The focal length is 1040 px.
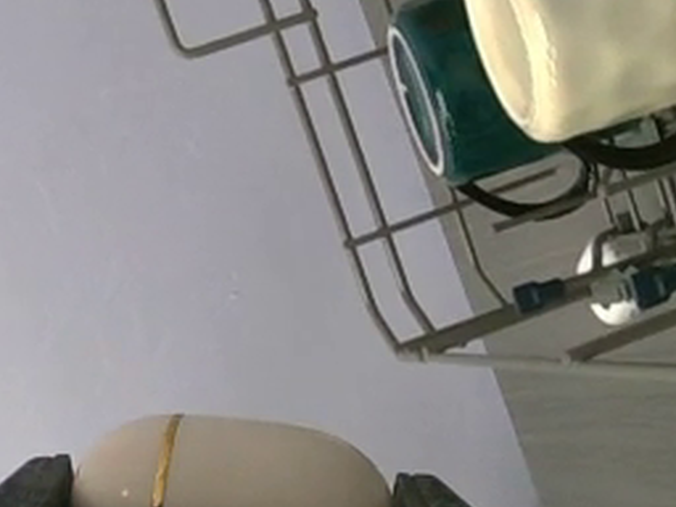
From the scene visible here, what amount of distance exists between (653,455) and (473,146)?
0.948 feet

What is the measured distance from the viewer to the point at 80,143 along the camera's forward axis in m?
0.878

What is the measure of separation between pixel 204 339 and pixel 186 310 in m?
0.029

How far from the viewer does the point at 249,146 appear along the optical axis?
0.909m

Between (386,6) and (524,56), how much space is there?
0.440m

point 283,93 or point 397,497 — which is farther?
point 283,93

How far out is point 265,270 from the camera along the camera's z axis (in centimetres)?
89.9

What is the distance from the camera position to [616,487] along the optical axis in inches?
27.46

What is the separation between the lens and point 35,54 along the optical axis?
880mm

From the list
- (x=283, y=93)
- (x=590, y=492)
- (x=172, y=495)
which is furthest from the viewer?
(x=283, y=93)

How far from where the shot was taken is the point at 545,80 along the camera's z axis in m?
0.340

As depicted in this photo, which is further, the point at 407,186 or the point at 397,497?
the point at 407,186

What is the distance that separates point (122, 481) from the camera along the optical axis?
12.9 centimetres

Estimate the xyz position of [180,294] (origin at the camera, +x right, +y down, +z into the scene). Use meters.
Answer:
(-0.135, 0.036, 0.881)

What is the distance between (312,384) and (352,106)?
0.246 meters

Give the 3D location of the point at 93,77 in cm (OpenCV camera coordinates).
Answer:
(-20.9, -14.9, 88.8)

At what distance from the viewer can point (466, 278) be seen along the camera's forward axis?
0.853 m

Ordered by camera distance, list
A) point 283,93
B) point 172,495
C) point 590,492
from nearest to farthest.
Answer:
point 172,495 < point 590,492 < point 283,93

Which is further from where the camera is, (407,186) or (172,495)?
(407,186)

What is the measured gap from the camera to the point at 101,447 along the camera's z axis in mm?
134

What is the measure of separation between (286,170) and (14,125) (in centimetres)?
23.5

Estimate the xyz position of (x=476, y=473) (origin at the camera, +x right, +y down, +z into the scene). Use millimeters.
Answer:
(122, 196, 916)

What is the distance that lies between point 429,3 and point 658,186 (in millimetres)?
140
